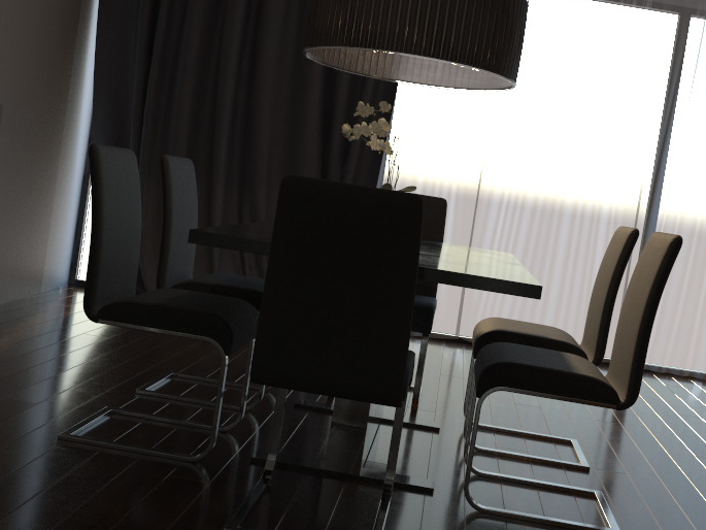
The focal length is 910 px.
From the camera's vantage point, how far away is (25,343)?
432cm

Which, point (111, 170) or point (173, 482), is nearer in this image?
point (173, 482)

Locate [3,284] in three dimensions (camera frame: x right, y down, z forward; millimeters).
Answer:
(-1932, 101, 5173)

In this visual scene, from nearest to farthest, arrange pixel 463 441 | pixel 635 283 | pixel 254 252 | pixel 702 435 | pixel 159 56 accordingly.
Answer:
pixel 254 252, pixel 635 283, pixel 463 441, pixel 702 435, pixel 159 56

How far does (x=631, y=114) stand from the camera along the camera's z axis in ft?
19.7

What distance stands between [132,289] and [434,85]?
145cm

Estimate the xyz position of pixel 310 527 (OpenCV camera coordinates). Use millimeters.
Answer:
(-116, 731, 2578)

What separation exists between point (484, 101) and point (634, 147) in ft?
3.49

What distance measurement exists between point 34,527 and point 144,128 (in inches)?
152

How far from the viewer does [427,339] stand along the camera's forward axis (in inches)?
158

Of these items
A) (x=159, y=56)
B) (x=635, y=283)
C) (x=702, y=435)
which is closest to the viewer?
(x=635, y=283)

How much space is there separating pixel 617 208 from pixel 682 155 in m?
0.57

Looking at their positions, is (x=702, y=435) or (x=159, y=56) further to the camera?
(x=159, y=56)

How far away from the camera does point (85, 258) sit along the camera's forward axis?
20.6 feet

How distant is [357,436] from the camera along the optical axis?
303 centimetres

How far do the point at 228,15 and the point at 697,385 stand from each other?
3.88 metres

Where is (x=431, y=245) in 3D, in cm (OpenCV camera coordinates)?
(33, -8, 376)

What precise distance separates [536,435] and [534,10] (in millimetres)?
3176

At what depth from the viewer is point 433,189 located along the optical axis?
605 cm

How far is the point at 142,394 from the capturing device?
12.2 feet

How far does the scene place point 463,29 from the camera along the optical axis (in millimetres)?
2970

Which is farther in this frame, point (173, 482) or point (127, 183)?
point (127, 183)

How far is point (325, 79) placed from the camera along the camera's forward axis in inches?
232
